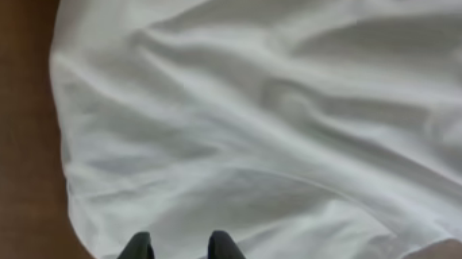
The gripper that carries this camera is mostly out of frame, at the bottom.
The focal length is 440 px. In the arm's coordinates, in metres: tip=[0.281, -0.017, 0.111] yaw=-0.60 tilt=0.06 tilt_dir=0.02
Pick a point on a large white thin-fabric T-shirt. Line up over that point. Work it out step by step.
Large white thin-fabric T-shirt: at (335, 49)
Spot straight below the gripper: (171, 66)
Gap right in the picture ≈ 0.079 m
Gap up in the picture ≈ 0.007 m
Picture right, in the arm's axes = (cos(yaw), sin(yaw)) = (cos(-0.60), sin(-0.60)) = (0.825, -0.565)
Picture up, in the arm's axes = (-sin(yaw), cos(yaw)) = (0.565, 0.825)
Move = gap right · picture right + gap up · picture up = 0.079 · (0.825, -0.565) + 0.007 · (0.565, 0.825) = (0.069, -0.039) m
Target = tip + move = (0.281, -0.017) + (0.069, -0.039) = (0.350, -0.056) m
Distance to move = √(0.069² + (-0.039)²) = 0.079 m
Lined up to begin with (within 0.02 m)? 0.079 ≥ 0.02, so no
